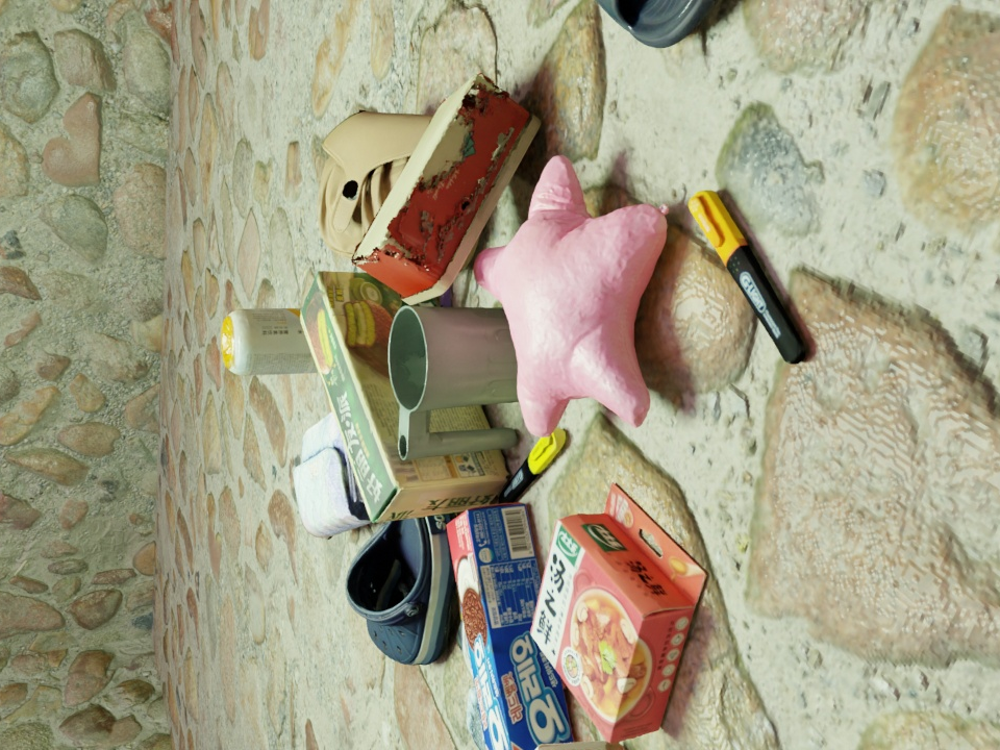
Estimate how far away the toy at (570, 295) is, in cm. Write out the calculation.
Edges: (565, 156), (538, 437)
True size parallel to the image plane ≈ 18.8 cm
Size in pixels = √((565 - 538)² + (437 - 156)²) = 282 px
Focal length ≈ 960 px
Distance = focal length · true size / size in pixels = 960 · 18.8 / 282 = 64.0 cm
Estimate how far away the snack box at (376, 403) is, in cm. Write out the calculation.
Edges: (361, 272), (444, 514)
True size parallel to the image plane ≈ 23.0 cm
Size in pixels = √((444 - 361)² + (514 - 272)²) = 256 px
Distance = focal length · true size / size in pixels = 960 · 23.0 / 256 = 86.2 cm
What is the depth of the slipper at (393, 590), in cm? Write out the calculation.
Edges: (403, 519), (403, 664)
True size parallel to the image plane ≈ 14.0 cm
Size in pixels = 664 - 519 = 145 px
Distance = focal length · true size / size in pixels = 960 · 14.0 / 145 = 92.7 cm
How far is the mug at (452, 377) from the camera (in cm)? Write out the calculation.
Edges: (452, 307), (452, 455)
True size parallel to the image plane ≈ 11.9 cm
Size in pixels = 455 - 307 = 148 px
Distance = focal length · true size / size in pixels = 960 · 11.9 / 148 = 77.2 cm
